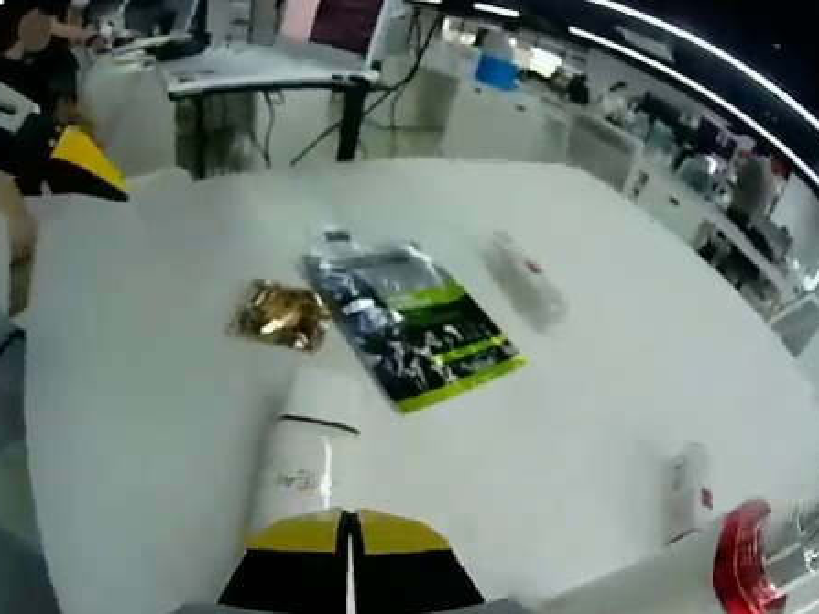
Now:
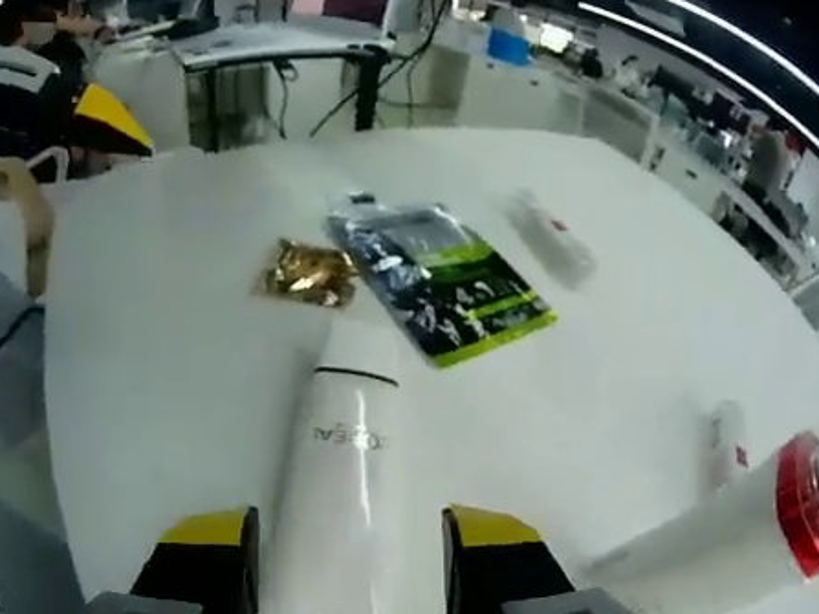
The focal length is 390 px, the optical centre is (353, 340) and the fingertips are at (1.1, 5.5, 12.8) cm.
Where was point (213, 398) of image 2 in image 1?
[186, 438]
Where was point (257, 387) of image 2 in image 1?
[227, 429]
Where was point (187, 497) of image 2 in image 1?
[160, 532]
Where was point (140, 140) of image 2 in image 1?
[115, 185]
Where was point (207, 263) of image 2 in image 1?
[185, 299]
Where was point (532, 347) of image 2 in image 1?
[497, 391]
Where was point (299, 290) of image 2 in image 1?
[270, 332]
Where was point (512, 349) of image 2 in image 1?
[477, 393]
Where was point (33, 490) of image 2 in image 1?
[11, 498]
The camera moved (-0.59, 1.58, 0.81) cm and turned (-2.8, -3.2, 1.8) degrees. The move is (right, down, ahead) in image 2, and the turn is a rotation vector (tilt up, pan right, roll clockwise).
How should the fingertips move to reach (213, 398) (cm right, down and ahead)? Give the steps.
Same point in image 1: (186, 438)
Lens distortion: too large to triangulate
Depth by eye ≈ 19.2 cm
Right of the camera ≈ -7.3 cm
Down from the camera ≈ 3.0 cm
Offset = (right, down, depth) − fingertips = (-7.3, 3.0, 19.2) − (1.1, 5.5, 12.8) = (-8.4, -2.5, 6.4) cm
Would the fingertips close on that exact spot? no
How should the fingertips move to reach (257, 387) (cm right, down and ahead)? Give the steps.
Same point in image 1: (227, 429)
Lens distortion: too large to triangulate
Depth by eye ≈ 20.0 cm
Right of the camera ≈ -5.1 cm
Down from the camera ≈ 2.5 cm
Offset = (right, down, depth) − fingertips = (-5.1, 2.5, 20.0) − (1.1, 5.5, 12.8) = (-6.2, -3.0, 7.2) cm
Would the fingertips close on that exact spot? no
